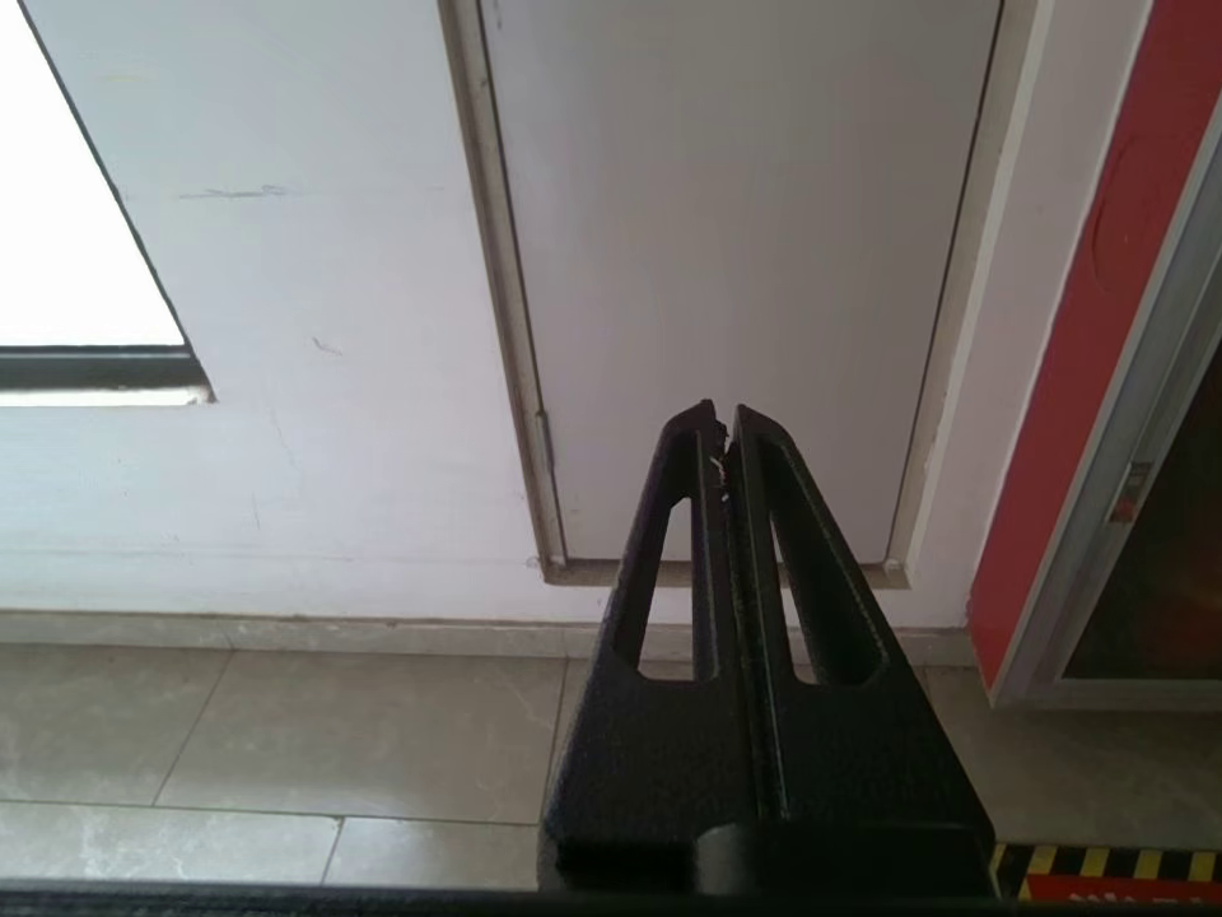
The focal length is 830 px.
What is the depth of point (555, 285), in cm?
101.2
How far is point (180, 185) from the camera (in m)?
0.928
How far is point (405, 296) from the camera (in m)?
1.002
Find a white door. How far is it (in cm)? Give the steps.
Location: (737, 255)
Edges: (521, 283), (942, 283)
Span in pixels = 942 - 521 = 421 px
Physical span: about 50.5 cm
Distance = focal length * physical span / span in pixels = 830 * 50.5 / 421 = 99.6 cm
